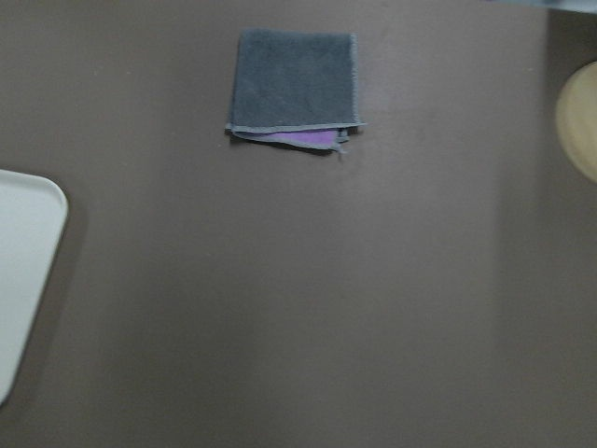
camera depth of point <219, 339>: 395 millimeters
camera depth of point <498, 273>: 409 millimeters
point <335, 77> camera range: 444 millimeters
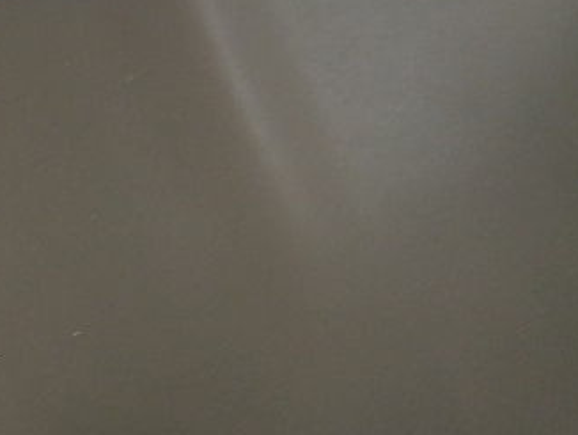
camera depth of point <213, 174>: 439 millimeters
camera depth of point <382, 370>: 412 millimeters
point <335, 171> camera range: 453 millimeters
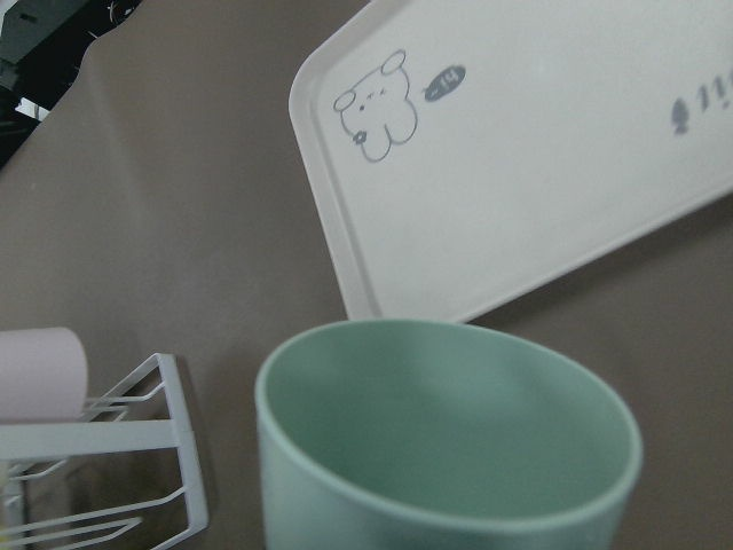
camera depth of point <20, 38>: 610 millimeters
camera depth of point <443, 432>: 167 millimeters
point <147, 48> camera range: 525 millimeters
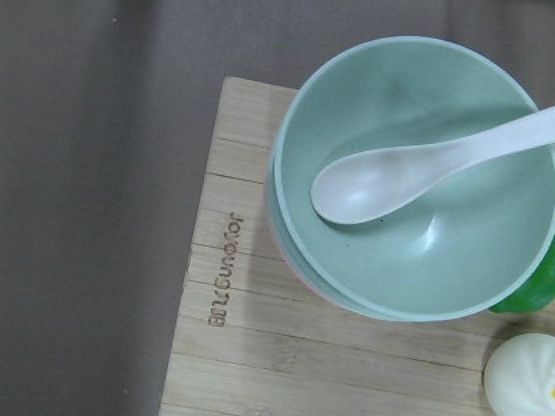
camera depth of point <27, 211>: 379 millimeters
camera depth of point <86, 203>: 383 millimeters
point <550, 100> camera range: 420 millimeters
